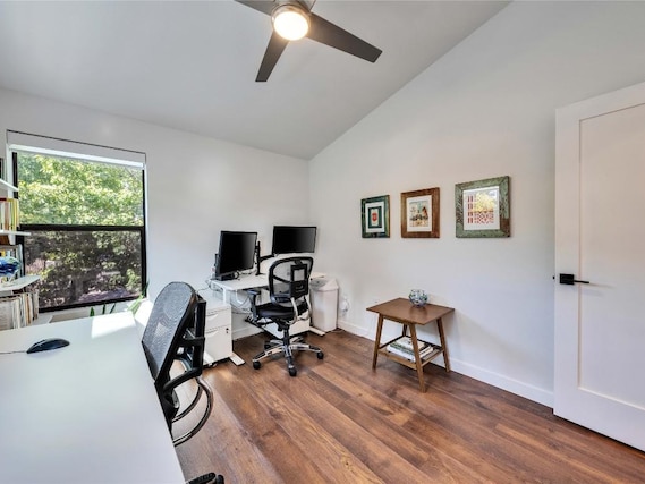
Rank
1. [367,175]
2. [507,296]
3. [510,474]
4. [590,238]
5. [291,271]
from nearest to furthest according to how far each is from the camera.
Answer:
1. [510,474]
2. [590,238]
3. [507,296]
4. [291,271]
5. [367,175]

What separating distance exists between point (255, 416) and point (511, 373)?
194 centimetres

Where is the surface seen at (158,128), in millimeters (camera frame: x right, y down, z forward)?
(-1615, -1114, 2726)

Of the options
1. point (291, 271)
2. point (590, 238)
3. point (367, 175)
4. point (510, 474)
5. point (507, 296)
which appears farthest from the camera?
point (367, 175)

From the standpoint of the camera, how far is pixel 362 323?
10.7 feet

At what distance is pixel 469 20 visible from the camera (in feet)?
7.05

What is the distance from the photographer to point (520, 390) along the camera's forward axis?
206cm

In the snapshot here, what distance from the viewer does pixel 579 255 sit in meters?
1.71

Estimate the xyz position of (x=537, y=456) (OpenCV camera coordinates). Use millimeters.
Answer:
(1201, 1195, 1519)

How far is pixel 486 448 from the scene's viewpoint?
159 cm

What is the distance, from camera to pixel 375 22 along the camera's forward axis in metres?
2.04

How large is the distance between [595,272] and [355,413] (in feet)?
5.81

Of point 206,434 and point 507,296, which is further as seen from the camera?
point 507,296

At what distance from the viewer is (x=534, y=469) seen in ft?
4.72

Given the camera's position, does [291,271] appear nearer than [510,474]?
No

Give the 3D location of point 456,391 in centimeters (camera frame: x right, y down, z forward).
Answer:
(105, 117, 214)

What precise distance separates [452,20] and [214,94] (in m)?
2.04

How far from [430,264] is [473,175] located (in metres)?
0.87

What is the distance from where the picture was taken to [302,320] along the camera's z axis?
124 inches

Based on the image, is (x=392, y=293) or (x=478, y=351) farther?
(x=392, y=293)

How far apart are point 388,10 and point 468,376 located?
294 centimetres

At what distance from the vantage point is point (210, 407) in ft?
3.48

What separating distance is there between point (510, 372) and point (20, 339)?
3.08m
